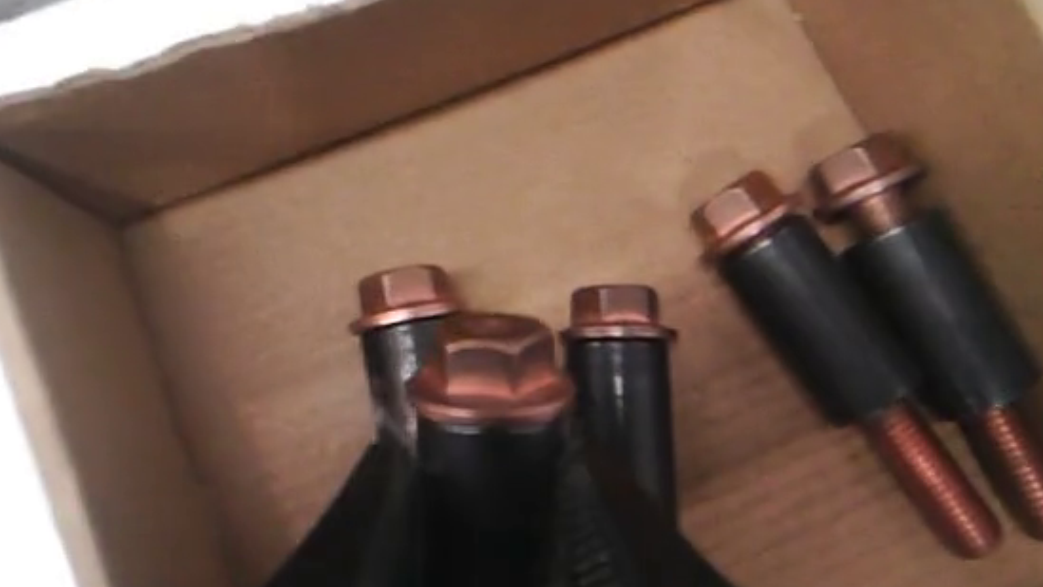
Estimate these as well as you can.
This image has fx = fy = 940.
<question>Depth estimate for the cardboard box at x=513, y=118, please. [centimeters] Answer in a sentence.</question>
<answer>Relative to the camera, the cardboard box at x=513, y=118 sits at a depth of 18 cm.</answer>
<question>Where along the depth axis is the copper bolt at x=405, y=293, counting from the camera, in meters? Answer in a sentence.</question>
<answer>From the lens, the copper bolt at x=405, y=293 is about 0.16 m away.</answer>
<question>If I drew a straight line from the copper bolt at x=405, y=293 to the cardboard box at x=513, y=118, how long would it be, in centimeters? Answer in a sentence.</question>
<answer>The Euclidean distance from the copper bolt at x=405, y=293 to the cardboard box at x=513, y=118 measures 4 cm.</answer>
